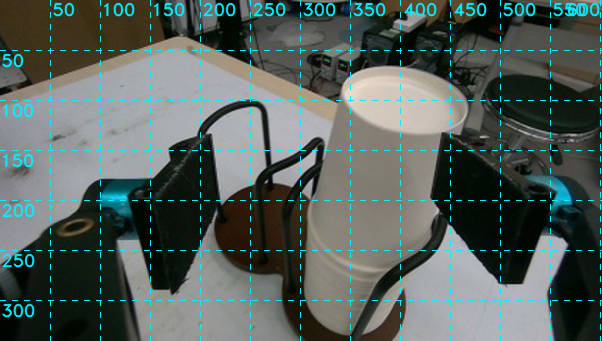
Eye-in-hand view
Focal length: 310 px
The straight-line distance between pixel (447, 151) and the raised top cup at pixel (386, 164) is 3.3 centimeters.
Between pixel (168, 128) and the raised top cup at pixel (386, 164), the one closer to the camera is the raised top cup at pixel (386, 164).
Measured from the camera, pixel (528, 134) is 87.6 centimeters away.
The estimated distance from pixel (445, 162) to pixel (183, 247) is 8.3 centimeters.
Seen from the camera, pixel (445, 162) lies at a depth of 9.9 centimeters.
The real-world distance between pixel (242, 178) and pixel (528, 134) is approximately 88.7 centimeters.
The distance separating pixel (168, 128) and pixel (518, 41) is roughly 167.0 centimeters.
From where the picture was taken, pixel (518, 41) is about 144.4 centimeters away.
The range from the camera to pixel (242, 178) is 37.5 centimeters.
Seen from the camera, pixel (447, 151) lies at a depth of 9.7 centimeters.
